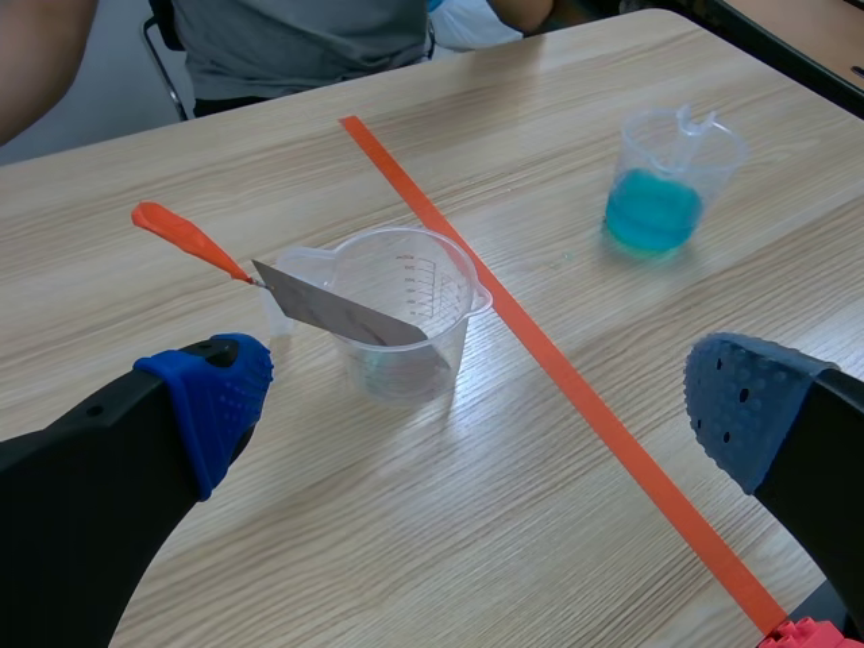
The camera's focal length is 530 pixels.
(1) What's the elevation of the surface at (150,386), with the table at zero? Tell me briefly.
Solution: It's 24.6cm up.
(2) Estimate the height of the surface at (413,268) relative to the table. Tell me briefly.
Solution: Its height is 6.1cm.
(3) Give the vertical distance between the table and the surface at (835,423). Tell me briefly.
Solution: Its height is 25.3cm.
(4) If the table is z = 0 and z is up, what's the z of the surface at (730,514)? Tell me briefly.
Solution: Its height is 0.0cm.
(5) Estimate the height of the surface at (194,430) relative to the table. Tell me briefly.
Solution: It's 23.4cm up.
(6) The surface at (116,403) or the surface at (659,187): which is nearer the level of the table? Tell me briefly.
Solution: The surface at (659,187) is lower.
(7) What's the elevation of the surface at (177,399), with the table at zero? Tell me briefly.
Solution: Its height is 24.1cm.
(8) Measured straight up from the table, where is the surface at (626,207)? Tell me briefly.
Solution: It's 3.5cm up.
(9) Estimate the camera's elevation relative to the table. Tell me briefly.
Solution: It's 31.9cm up.
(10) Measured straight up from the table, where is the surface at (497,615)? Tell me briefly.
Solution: Its height is 0.0cm.
